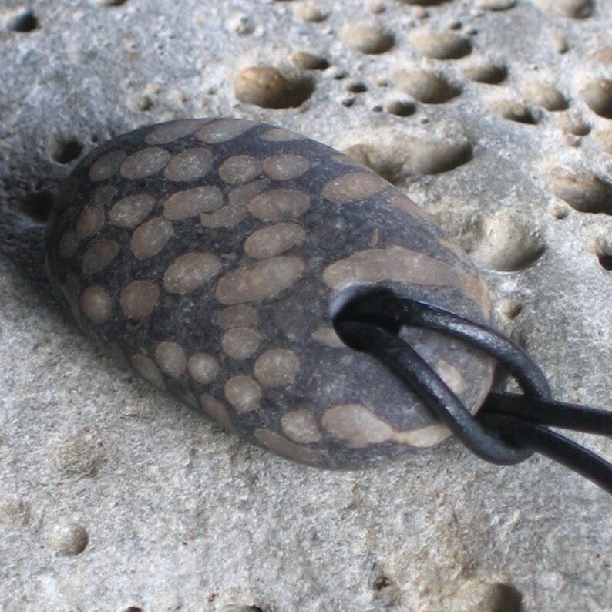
Q: How far is the surface at (3, 87) from me, looking through this camera? Roughly is fine.
A: I'd say 16 cm.
Q: For my depth test, please say which of the surface at (263, 345) and the surface at (278, 22) is the farther object.
A: The surface at (278, 22) lies farther out.
Q: how far away is the spotted stone near (260, 285) from the camera in this shot
Roughly is fine.
A: That's 13 cm.
Q: how far away is the surface at (42, 442) from the camera in this shot
Roughly is fine.
A: About 14 cm from the camera.
Q: The surface at (278, 22) to the surface at (263, 345), how far? Roughly is fine.
A: Roughly 6 cm in a straight line.
Q: How distant is the spotted stone near (260, 285) from the surface at (42, 442)? Roughly is fine.
A: About 3 cm.
